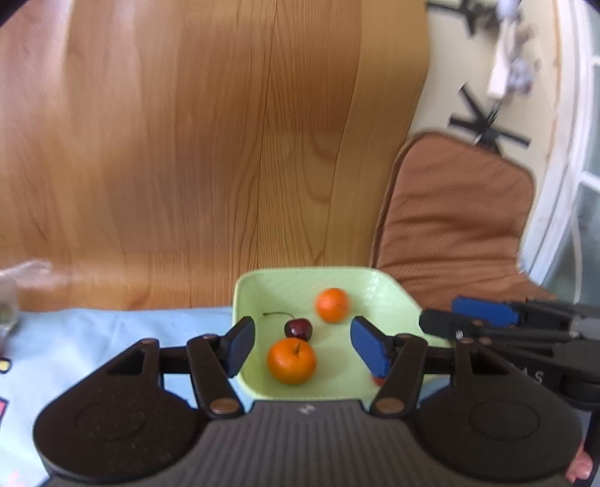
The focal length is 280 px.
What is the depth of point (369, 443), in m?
0.048
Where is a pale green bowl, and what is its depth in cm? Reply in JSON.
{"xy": [342, 376], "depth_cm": 24.1}
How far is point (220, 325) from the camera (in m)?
0.286
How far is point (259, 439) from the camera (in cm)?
4.8
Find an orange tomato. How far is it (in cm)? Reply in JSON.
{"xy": [290, 359], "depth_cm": 21.3}
